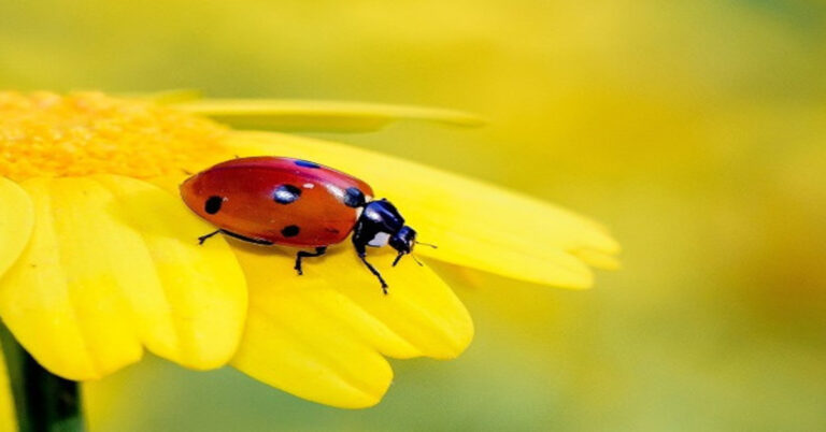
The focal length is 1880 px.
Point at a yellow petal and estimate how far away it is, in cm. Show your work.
Location: (464, 213)
Edge pixels: (238, 132), (609, 264)
Apparent size = √((609 − 238)² + (264 − 132)²) = 394 px
Actual size ≈ 1.1 cm
Distance from the camera = focal length × actual size ÷ apparent size = 1880 × 1.1 ÷ 394 = 5.2 cm
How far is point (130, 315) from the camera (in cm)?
4.4
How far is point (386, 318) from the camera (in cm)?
4.6
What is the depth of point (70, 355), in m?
0.04
